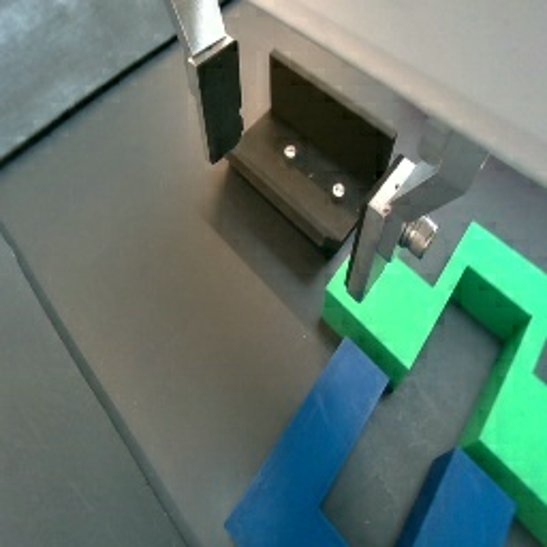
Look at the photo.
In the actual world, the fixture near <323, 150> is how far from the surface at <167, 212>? 13.8 cm
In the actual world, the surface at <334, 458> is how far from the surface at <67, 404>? 15.3 cm
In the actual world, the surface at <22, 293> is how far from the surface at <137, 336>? 8.6 cm
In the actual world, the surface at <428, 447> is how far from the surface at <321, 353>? 7.5 cm
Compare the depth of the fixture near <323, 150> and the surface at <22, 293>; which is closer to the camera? the surface at <22, 293>
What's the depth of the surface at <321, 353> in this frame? 22.3 cm
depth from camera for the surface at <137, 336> 23.1 cm
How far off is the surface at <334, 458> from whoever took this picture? 16.8 cm
